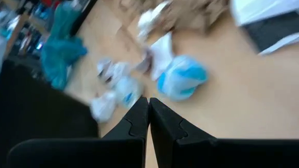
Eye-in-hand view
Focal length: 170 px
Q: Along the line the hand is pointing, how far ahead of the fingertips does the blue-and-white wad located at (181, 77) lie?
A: 6.0 centimeters.
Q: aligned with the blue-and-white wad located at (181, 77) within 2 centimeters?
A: No.
